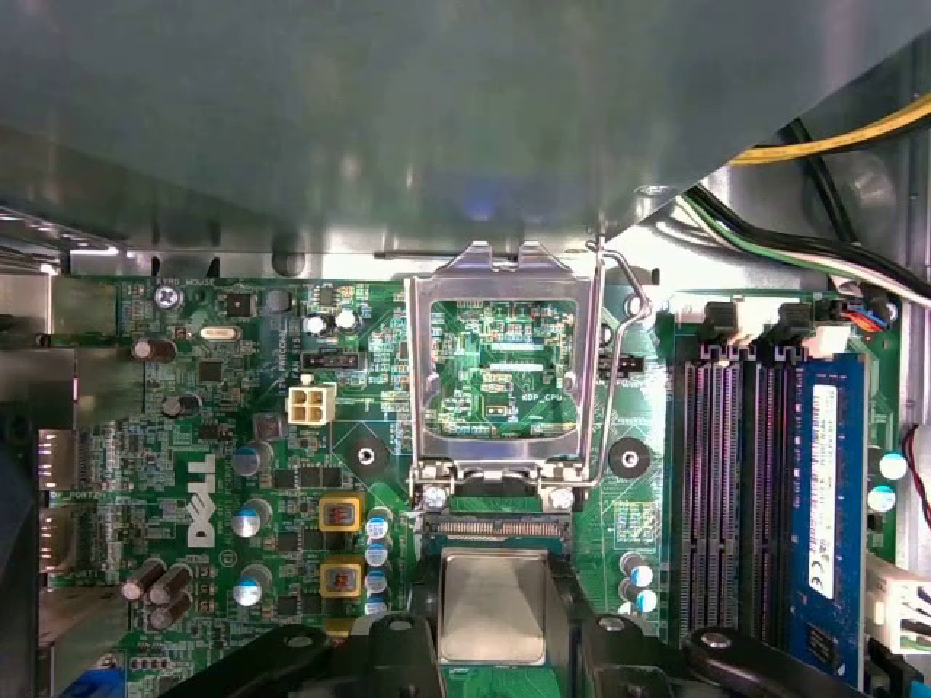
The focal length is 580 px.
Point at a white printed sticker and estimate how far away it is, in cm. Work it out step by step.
Location: (822, 522)
Edges: (821, 593), (825, 385)
Span in the image = √((825 − 821)² + (593 − 385)²) = 208 px
True span ≈ 5.3 cm
Distance = focal length × true span / span in the image = 580 × 5.3 / 208 = 14.8 cm
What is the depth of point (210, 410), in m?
0.163
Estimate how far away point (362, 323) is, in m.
0.163
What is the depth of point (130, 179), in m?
0.097
